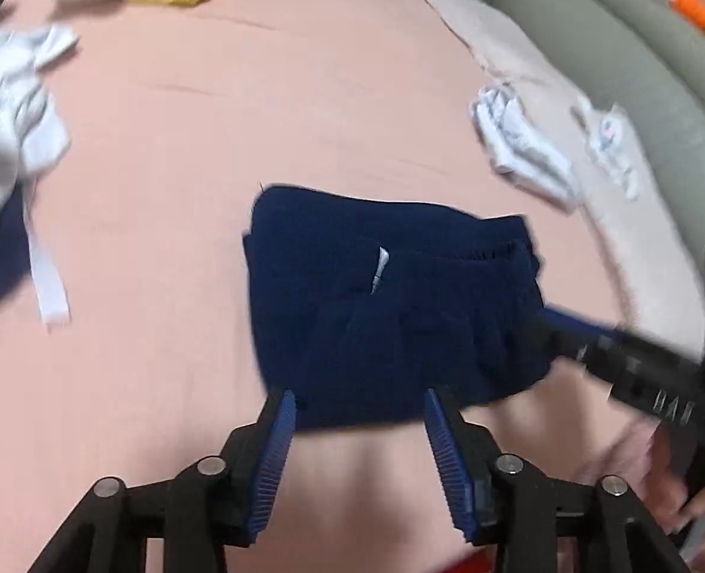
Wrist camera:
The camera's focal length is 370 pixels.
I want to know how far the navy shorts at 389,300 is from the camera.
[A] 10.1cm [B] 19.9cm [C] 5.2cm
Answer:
B
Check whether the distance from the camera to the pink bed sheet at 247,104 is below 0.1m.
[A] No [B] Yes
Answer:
A
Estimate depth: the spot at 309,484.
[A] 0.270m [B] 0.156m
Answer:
B
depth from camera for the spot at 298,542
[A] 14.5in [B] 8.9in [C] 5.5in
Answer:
C
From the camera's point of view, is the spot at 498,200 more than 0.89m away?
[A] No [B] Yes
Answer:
A
